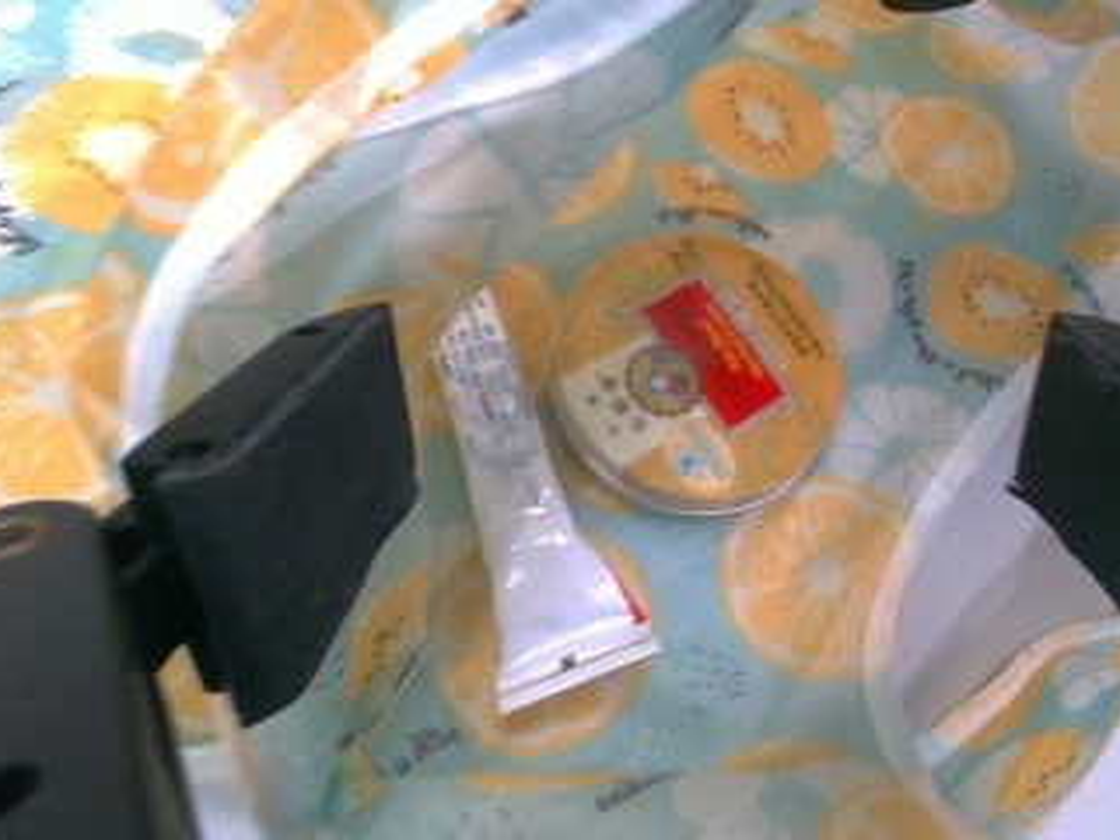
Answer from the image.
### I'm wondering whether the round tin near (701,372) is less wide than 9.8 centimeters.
Yes.

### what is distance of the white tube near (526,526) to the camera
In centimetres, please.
~16.5 centimeters.

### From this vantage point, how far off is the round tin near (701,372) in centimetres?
~17.9 centimeters.

